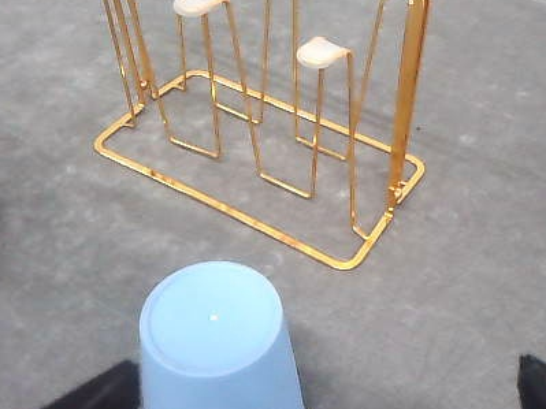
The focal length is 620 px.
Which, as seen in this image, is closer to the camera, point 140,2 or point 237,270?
point 237,270

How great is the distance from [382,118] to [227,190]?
152 mm

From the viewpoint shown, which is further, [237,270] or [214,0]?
[214,0]

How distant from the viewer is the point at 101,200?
45.1cm

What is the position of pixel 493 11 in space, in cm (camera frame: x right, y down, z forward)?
(23.1, -20.2, 64.2)

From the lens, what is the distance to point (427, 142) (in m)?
0.493

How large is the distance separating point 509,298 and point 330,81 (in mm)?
261

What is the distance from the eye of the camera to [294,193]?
45.2 centimetres

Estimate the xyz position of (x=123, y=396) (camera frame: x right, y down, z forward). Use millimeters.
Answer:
(-27, 35, 115)

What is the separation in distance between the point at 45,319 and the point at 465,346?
25.0cm

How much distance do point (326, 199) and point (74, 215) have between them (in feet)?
0.573

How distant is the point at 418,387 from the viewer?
340mm

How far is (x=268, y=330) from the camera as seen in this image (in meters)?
0.245

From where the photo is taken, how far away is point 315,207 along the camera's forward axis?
0.442 metres

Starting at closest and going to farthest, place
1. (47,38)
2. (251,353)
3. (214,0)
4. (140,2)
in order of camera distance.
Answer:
(251,353) < (214,0) < (47,38) < (140,2)

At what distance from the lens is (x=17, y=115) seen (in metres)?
0.519

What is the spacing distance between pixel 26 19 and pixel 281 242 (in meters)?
0.373

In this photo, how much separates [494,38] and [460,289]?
322 mm

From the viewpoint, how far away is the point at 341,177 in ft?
1.524

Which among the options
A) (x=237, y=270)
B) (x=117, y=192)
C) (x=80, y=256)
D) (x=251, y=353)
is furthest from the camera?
(x=117, y=192)

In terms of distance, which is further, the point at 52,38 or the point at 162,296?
the point at 52,38

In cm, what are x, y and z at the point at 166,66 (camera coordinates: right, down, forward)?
(-9.4, -12.3, 56.9)

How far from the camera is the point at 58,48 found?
0.589 m
